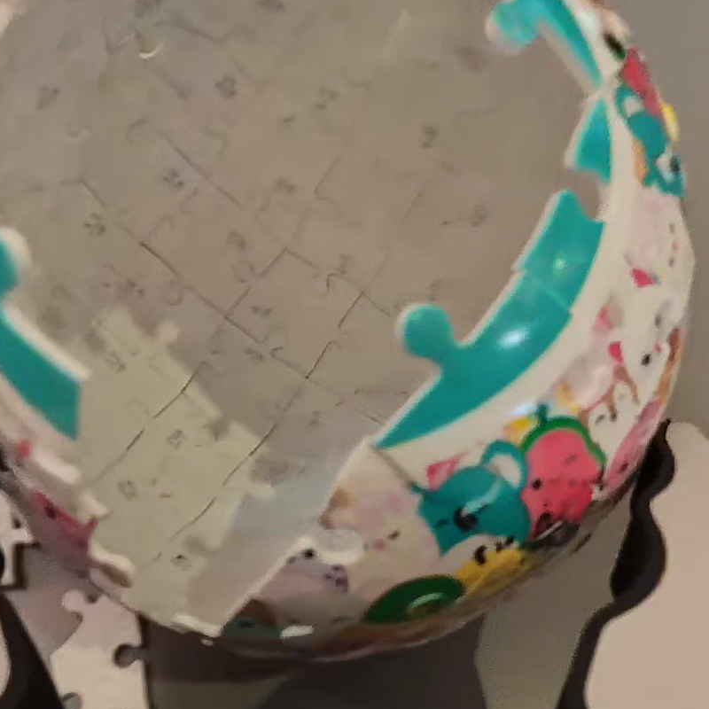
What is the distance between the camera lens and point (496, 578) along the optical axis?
9.7 cm

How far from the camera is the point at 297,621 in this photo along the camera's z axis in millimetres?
92

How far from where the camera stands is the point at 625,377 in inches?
3.70

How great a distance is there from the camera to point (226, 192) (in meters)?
0.085

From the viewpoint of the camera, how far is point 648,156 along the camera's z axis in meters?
0.097

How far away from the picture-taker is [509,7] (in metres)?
0.092

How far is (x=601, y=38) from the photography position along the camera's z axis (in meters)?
0.097
